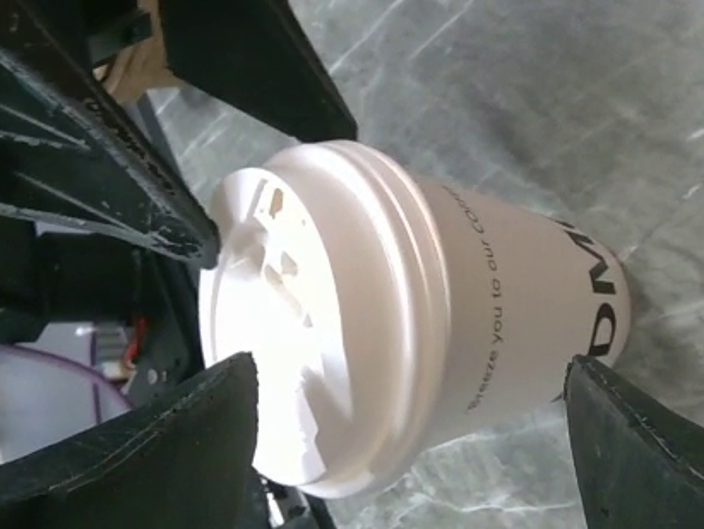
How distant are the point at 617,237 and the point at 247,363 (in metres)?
0.147

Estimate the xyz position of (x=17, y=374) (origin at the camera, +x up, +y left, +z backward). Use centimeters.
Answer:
(-11.6, 34.9, -75.0)

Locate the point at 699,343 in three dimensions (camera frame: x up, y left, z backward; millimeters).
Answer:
(-25, -112, -204)

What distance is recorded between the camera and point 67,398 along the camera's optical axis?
632 mm

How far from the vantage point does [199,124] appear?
0.467 m

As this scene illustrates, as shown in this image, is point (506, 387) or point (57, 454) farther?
point (506, 387)

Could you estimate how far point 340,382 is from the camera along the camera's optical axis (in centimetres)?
14.2

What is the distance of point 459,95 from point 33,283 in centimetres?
29.5

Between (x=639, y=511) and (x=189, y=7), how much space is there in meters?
0.186

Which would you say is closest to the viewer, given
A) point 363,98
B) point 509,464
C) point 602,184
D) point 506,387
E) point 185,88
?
point 506,387

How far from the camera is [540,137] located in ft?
0.837

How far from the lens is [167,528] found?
100 millimetres

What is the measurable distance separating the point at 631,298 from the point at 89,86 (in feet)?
0.573

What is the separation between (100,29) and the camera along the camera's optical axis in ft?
0.727

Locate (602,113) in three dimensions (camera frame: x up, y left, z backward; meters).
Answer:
(0.054, -0.090, -0.235)

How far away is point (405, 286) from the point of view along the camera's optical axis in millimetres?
141

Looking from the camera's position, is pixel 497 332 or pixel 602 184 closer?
pixel 497 332

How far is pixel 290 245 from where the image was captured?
15.3cm

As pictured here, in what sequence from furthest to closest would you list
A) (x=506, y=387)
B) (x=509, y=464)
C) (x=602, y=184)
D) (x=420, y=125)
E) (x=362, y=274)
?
1. (x=420, y=125)
2. (x=509, y=464)
3. (x=602, y=184)
4. (x=506, y=387)
5. (x=362, y=274)

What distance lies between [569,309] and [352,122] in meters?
0.084

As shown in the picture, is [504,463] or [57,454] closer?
[57,454]

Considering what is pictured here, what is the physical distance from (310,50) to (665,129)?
0.390 feet

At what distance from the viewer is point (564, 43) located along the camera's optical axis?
24.8 centimetres
